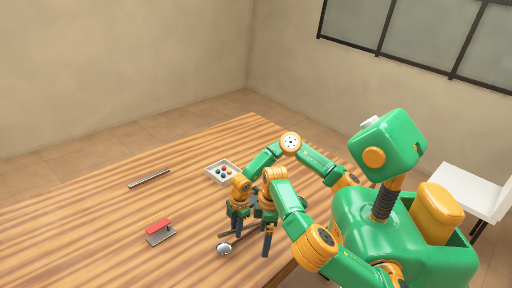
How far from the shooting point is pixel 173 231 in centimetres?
117.3

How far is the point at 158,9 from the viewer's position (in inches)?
117.97

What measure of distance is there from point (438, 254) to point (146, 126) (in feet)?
9.899

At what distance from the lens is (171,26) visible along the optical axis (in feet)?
10.417

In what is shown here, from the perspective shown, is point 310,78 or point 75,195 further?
point 310,78

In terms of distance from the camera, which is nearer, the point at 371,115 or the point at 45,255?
the point at 45,255

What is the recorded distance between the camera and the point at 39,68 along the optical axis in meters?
2.494

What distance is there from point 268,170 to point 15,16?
249.0 centimetres

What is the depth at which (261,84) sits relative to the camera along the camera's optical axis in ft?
13.777

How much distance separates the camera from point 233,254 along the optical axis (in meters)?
1.127

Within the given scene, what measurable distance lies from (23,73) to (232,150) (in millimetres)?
1916

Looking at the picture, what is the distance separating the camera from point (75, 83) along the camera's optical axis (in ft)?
8.997

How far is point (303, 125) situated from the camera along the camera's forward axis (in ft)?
11.998

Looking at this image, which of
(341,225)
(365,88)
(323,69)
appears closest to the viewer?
(341,225)

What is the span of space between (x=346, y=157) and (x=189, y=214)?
2.254m

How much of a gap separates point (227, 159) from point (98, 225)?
65.9 centimetres

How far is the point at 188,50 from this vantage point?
3.454 metres

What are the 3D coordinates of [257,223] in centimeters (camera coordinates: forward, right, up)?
(120.6, 0.6, -30.4)

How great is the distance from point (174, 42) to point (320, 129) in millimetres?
1851

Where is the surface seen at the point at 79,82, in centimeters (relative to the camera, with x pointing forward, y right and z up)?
(276.3, -154.6, 53.9)

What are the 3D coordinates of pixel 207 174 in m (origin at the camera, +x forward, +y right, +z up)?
(1.479, -0.227, -0.143)

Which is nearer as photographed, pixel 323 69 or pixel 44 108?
pixel 44 108

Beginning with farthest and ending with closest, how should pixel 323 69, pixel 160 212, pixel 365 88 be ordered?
pixel 323 69 > pixel 365 88 > pixel 160 212
